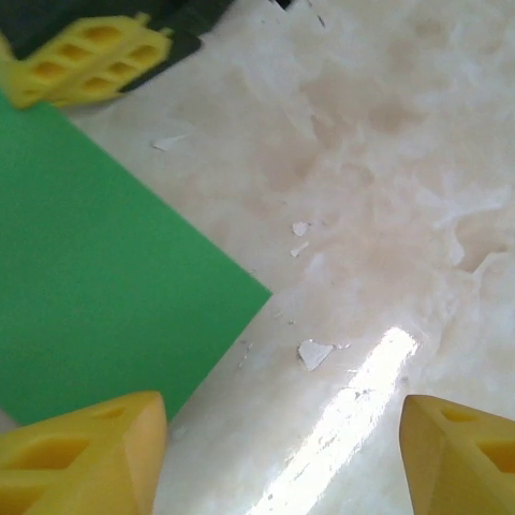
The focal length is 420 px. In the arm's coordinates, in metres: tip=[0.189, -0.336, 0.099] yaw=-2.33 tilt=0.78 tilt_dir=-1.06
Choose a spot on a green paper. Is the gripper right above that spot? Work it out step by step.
Green paper: pixel (87, 297)
Where the gripper would land: (225, 401)
Gap right in the picture ≈ -0.057 m
Gap up in the picture ≈ 0.040 m
Picture right, in the arm's axes = (cos(yaw), sin(yaw)) = (cos(-2.33), sin(-2.33)) = (-0.688, -0.725)
Picture up, in the arm's axes = (-sin(yaw), cos(yaw)) = (0.725, -0.688)
Move = gap right * picture right + gap up * picture up = -0.057 * (-0.688, -0.725) + 0.040 * (0.725, -0.688) = (0.068, 0.014) m
New position = tip + move = (0.189, -0.336) + (0.068, 0.014) = (0.257, -0.322) m
Distance to move = sqrt(0.068^2 + 0.014^2) = 0.069 m
Lined up (within 0.02 m)? 0.069 >= 0.02, so no
